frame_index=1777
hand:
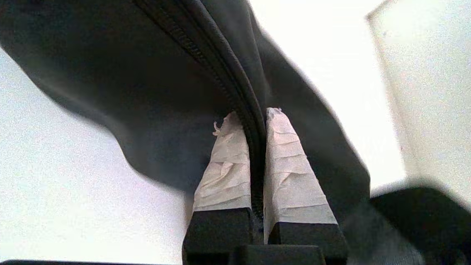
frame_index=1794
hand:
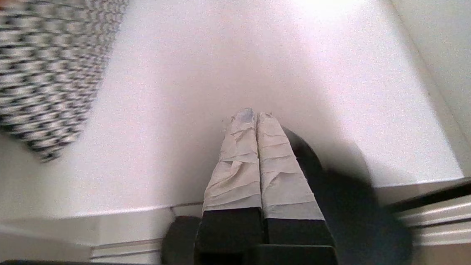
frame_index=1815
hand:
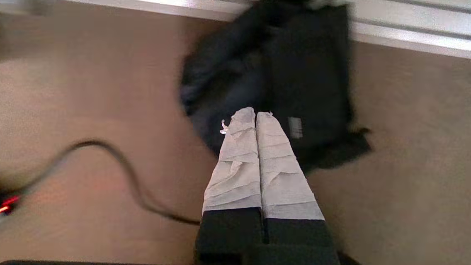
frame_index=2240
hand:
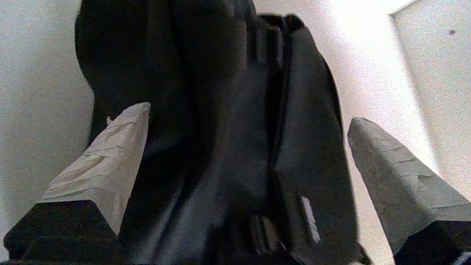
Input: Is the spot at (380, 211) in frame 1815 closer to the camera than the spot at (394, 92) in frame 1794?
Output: No.
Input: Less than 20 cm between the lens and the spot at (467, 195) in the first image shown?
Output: No.
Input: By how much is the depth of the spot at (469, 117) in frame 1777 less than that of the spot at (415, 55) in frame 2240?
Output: 21.4 cm.
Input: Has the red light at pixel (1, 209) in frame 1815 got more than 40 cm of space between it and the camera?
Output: Yes.
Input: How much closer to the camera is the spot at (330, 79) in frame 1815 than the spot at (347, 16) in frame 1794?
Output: 13.3 cm.
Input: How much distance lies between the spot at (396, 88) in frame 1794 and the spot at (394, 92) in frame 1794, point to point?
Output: Roughly 1.6 cm.
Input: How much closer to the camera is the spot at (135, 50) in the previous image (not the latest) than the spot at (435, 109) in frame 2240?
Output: 12.1 cm.
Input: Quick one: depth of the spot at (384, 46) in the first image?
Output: Roughly 55.9 cm.
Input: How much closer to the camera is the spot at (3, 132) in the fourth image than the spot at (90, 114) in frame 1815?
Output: 31.0 cm.
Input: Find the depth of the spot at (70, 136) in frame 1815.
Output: Roughly 50.9 cm.
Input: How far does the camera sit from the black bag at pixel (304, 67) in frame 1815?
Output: Roughly 44.4 cm.
